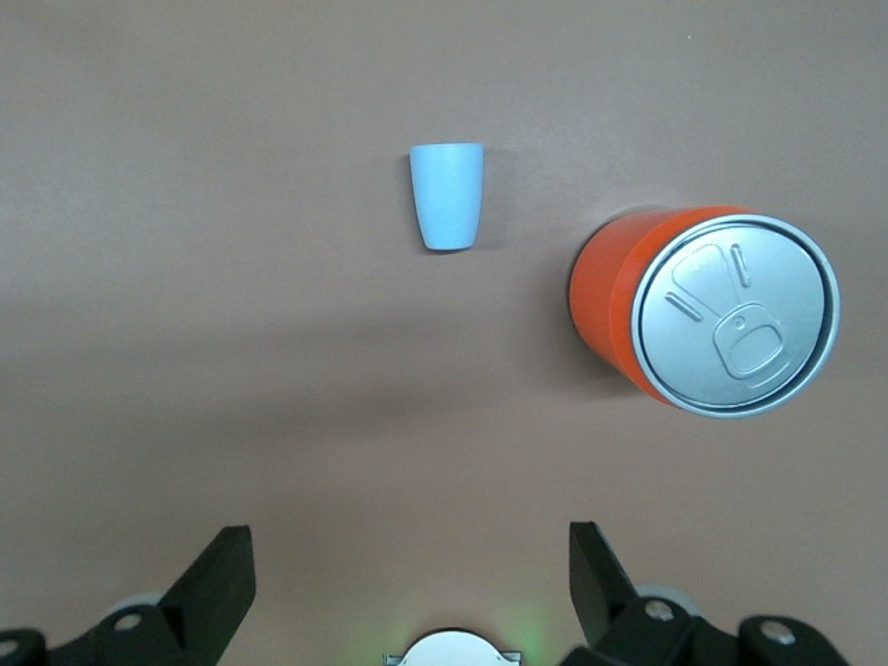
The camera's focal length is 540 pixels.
How far is the orange cylindrical can displaced sideways from the gripper fingers?
A: left by 21.8 cm
B: right by 21.8 cm
Answer:
B
How far is the small light-blue tapered plastic cup displaced sideways from the gripper fingers?
Answer:
Right by 1.3 cm
Along the gripper's axis, how far is the orange cylindrical can ahead of the jaws?
A: 54.2 cm
B: 25.7 cm
Answer:
B
